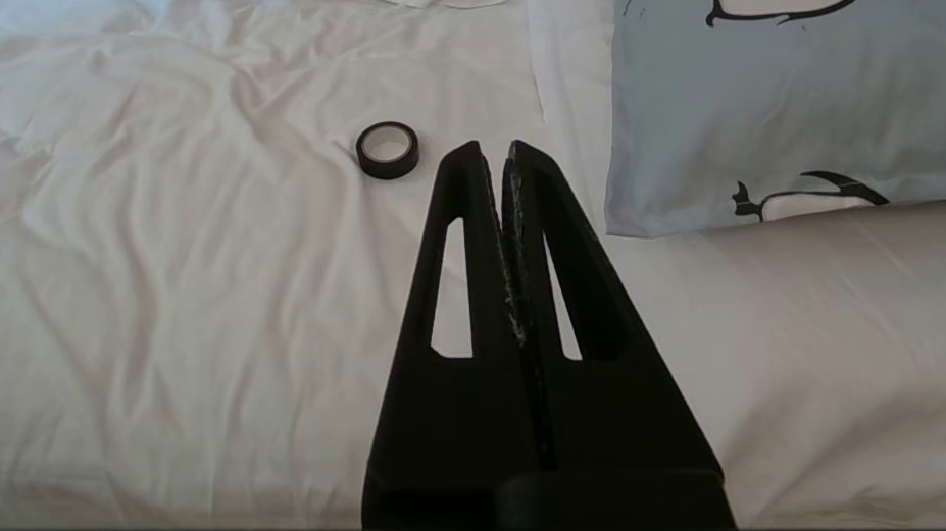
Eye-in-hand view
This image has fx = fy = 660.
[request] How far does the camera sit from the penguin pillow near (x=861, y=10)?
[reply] 368 millimeters.
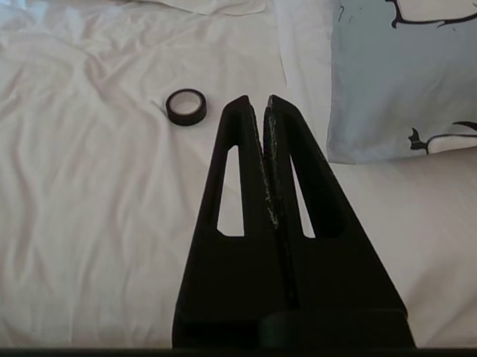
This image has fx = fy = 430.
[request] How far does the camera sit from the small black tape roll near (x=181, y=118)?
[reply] 568 millimeters.
